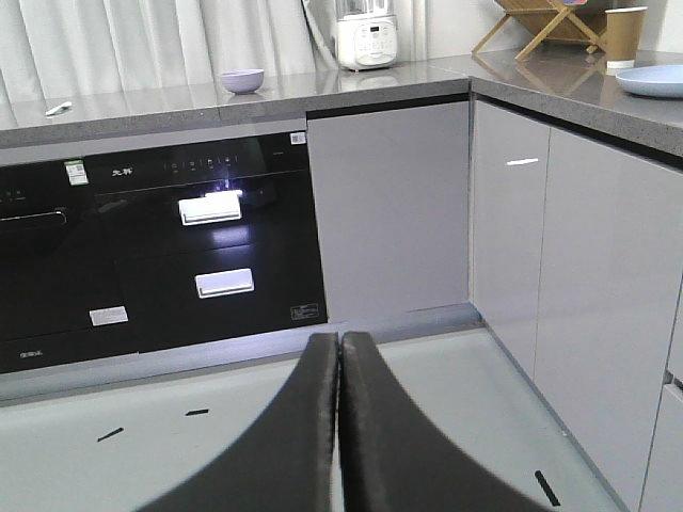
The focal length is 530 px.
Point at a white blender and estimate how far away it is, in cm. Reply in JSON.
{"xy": [365, 32], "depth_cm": 176.5}
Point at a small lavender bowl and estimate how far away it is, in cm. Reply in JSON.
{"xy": [242, 81], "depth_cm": 150.8}
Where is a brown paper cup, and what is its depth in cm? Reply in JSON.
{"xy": [624, 36], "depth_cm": 126.6}
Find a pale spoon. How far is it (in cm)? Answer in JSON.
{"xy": [59, 110], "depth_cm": 155.0}
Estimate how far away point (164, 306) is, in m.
1.60
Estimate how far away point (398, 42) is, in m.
1.80
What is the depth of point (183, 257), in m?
1.55
